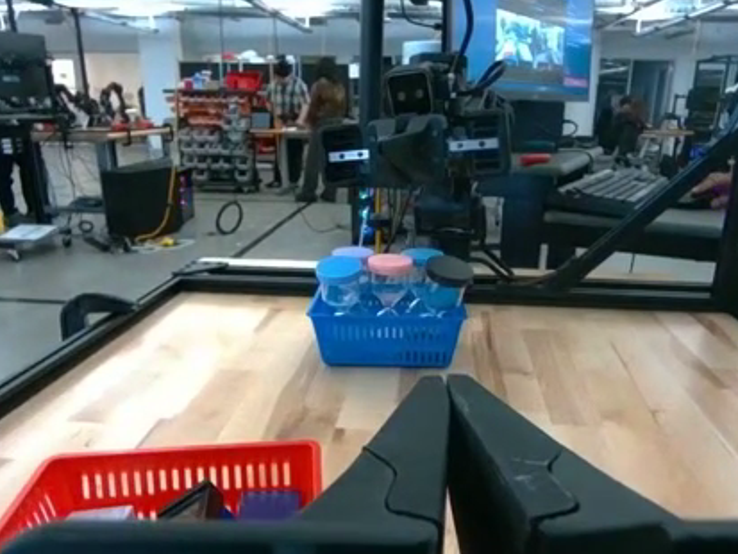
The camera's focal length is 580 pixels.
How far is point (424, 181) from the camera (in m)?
0.523
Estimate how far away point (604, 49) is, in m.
4.490
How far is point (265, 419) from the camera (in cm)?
47.5
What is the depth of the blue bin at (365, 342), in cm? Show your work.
Actual size ≈ 13.5 cm
Edges: (315, 329), (456, 340)
Size in pixels = √((456 − 315)² + (340 − 329)²) = 141 px
Distance from the camera = focal length × actual size / size in pixels = 580 × 13.5 / 141 = 55.5 cm
